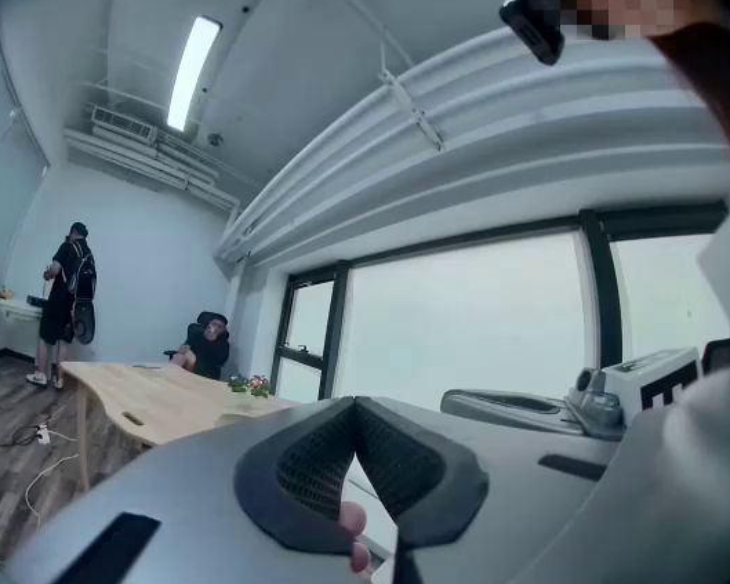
> So how far away from us is pixel (456, 373) in this picture? Give it in metres. Reply in plain English.
1.09 m from the camera.
> What is the distance between pixel (456, 373) and pixel (251, 332), measured point to point? Give it in metres. Reply in plain English.
Close to 2.03 m.
> Depth check: is pixel (251, 332) in front of pixel (422, 351) from the camera's point of view? Answer yes or no.
no
> what is distance of pixel (370, 358) to the camera
Give it in metres. Reply in plain English.
Its depth is about 1.46 m.
